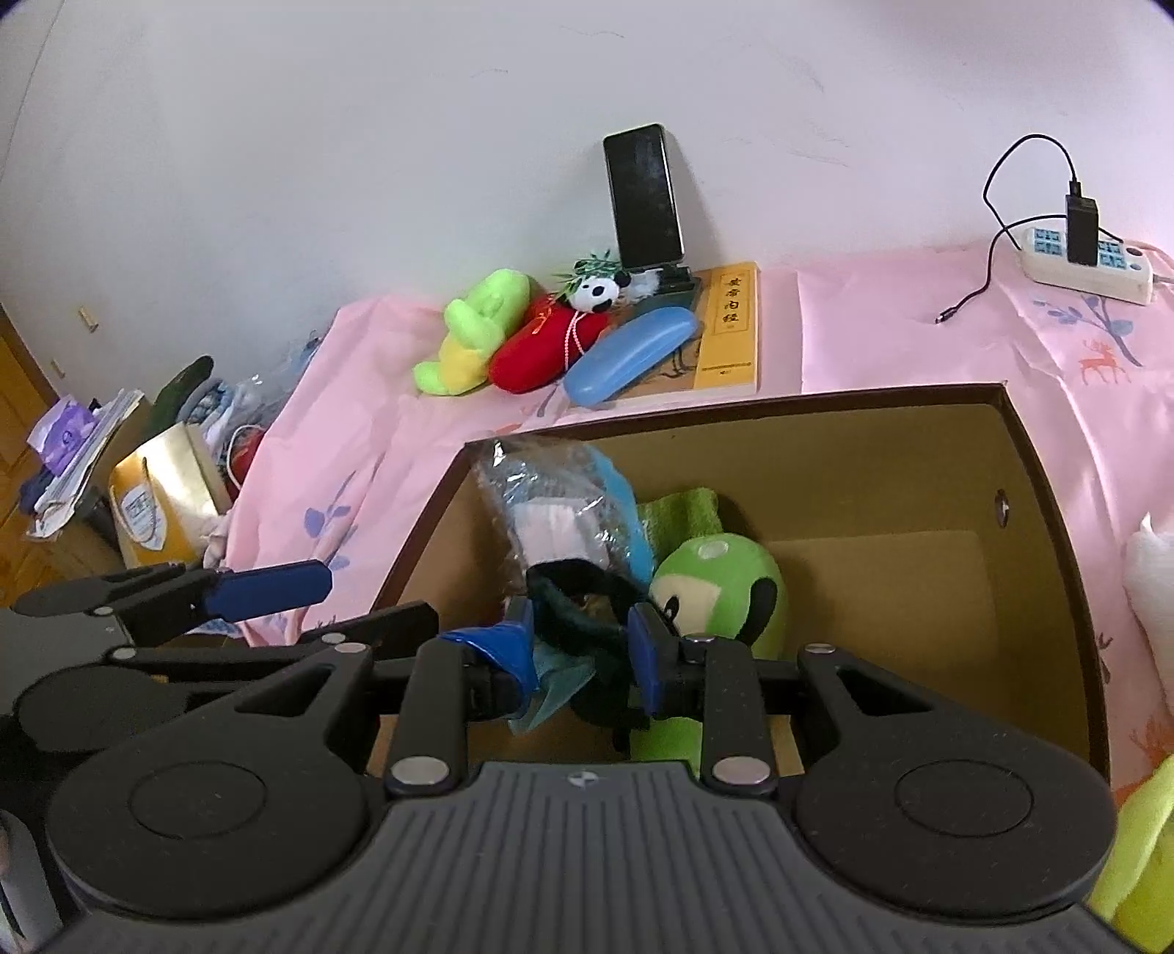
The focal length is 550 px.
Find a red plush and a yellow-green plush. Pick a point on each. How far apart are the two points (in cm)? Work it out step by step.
Red plush: pixel (556, 332), depth ≈ 57.7 cm
Yellow-green plush: pixel (478, 323), depth ≈ 57.6 cm
Gap across the image ≈ 8.6 cm
Depth gap = 57.7 - 57.6 = 0.1 cm
Straight-line distance = √(gap across the image² + depth gap²) = √(8.6² + 0.1²) = 8.6 cm
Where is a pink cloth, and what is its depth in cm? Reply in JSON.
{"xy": [1021, 346], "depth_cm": 35.1}
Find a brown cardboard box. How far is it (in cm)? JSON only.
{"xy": [878, 498], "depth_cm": 28.2}
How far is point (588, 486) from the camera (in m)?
0.283
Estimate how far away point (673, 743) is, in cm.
21.1
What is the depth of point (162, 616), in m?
0.142
